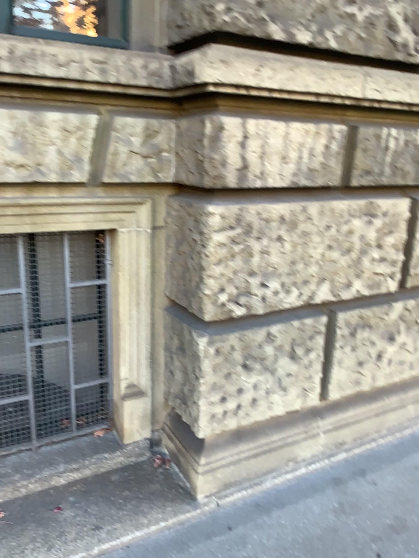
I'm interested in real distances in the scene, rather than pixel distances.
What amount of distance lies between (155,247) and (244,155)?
60 centimetres

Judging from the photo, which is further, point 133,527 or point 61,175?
point 133,527

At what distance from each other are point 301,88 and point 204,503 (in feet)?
5.65

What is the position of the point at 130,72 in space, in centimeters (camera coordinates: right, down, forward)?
(-28, -74, 169)

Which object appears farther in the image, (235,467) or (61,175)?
(235,467)

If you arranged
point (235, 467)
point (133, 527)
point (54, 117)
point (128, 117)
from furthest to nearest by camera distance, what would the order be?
point (235, 467)
point (133, 527)
point (128, 117)
point (54, 117)

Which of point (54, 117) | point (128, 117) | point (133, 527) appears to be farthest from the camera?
point (133, 527)

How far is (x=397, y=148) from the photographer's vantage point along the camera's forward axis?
2.08 m

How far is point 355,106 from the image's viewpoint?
1930mm

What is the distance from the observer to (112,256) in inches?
79.2

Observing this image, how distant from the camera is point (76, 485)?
6.74 ft

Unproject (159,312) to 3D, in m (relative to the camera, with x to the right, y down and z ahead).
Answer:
(-0.23, 0.15, 2.15)

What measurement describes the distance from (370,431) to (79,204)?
185cm

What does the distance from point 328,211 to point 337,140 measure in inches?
11.4

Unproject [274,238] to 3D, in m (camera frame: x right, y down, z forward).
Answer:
(0.26, -0.16, 1.86)

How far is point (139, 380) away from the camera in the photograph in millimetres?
2183

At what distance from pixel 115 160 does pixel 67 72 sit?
13.4 inches

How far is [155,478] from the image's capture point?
2.13 m

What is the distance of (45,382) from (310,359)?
46.9 inches

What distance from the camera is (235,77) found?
1.61 meters

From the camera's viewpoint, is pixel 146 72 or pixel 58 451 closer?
pixel 146 72

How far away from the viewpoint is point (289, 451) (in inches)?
87.7

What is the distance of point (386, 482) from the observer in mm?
2238
